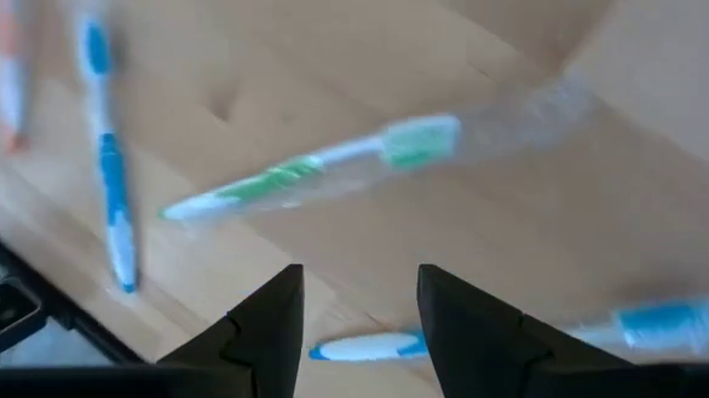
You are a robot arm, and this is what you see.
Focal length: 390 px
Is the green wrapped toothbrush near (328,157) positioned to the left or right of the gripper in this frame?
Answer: Left
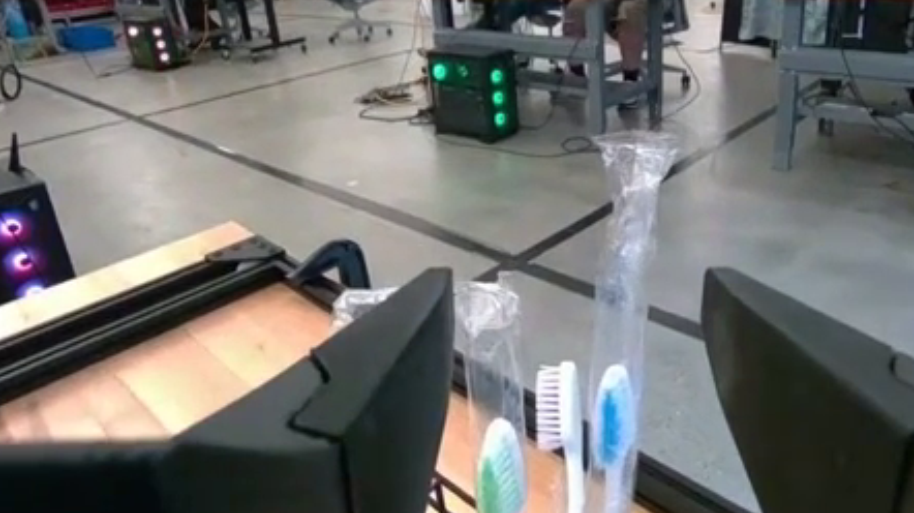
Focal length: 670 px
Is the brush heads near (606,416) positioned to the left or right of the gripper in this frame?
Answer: Right
